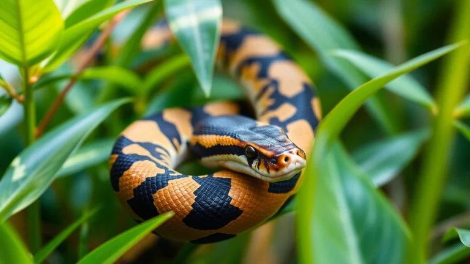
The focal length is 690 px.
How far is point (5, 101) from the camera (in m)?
0.287
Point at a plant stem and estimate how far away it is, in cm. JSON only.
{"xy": [29, 141], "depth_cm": 29.1}
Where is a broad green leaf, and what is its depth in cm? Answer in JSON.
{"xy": [384, 66], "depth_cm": 31.8}
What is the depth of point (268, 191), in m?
0.277
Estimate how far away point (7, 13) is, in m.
0.244
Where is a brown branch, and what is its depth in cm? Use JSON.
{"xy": [79, 71], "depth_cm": 31.9}
